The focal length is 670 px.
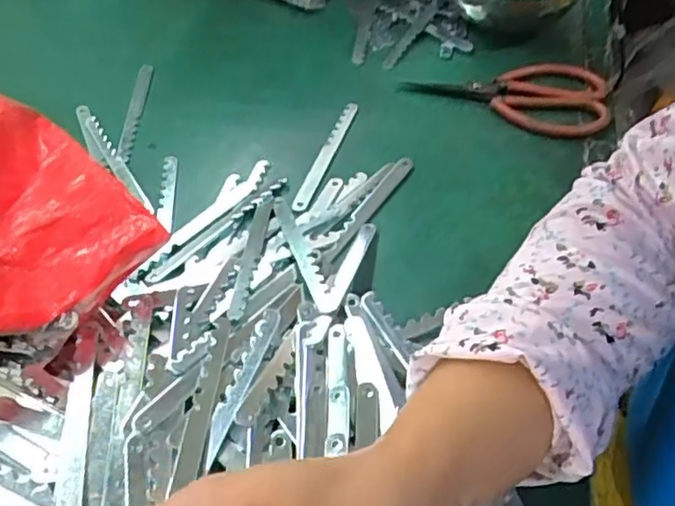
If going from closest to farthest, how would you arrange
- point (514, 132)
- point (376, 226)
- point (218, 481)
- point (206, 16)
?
point (218, 481) < point (376, 226) < point (514, 132) < point (206, 16)

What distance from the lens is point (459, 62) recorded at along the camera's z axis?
65.7cm

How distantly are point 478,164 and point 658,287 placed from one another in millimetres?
259

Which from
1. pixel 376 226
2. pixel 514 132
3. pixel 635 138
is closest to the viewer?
pixel 635 138

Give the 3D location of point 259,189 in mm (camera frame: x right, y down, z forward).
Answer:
(-65, -52, 548)

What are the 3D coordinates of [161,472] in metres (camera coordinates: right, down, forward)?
(-0.096, 0.119, 0.361)

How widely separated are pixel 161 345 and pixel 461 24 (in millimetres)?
439

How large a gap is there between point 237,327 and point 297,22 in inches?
15.05

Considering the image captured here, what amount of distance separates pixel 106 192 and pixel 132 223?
2.7 centimetres

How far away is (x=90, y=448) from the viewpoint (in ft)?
1.21

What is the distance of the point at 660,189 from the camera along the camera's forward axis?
0.32m

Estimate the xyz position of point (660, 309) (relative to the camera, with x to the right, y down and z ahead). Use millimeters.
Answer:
(152, 26, 319)

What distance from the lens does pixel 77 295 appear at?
40.2cm

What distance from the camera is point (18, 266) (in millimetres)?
387

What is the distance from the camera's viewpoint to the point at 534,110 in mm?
598

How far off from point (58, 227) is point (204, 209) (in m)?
0.15

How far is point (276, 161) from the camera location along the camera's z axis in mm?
570

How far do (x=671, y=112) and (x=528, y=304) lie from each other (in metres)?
0.12

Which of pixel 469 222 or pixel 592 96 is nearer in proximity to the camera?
pixel 469 222

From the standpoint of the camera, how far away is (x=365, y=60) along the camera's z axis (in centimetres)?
66.5

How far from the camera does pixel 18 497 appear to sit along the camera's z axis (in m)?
0.35

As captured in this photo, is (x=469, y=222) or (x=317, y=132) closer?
(x=469, y=222)

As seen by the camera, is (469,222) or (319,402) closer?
(319,402)
